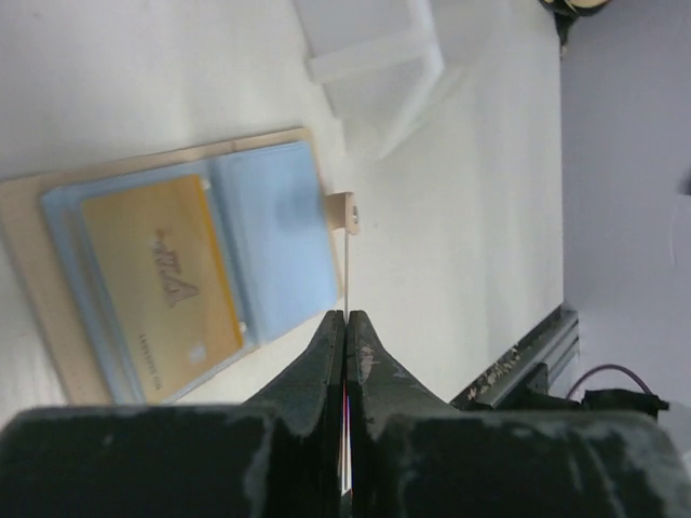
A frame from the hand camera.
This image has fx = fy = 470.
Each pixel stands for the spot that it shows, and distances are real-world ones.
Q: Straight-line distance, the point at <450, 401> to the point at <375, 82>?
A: The vector from the point at <450, 401> to the point at <375, 82> has a length of 297 millimeters.
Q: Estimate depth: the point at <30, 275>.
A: Seen from the camera, the point at <30, 275> lies at a depth of 161 millimeters.
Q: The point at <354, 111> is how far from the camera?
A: Along the camera's viewing axis, the point at <354, 111> is 273 millimeters out.
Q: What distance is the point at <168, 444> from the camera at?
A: In this image, the depth of the point at <168, 444> is roughly 32 millimeters.
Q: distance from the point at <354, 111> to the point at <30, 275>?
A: The point at <30, 275> lies at a distance from the point at <354, 111> of about 184 millimeters.
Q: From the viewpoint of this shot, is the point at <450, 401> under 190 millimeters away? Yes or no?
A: No.
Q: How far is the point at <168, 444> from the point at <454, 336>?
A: The estimated distance from the point at <454, 336> to the point at <168, 444> is 410 millimeters.
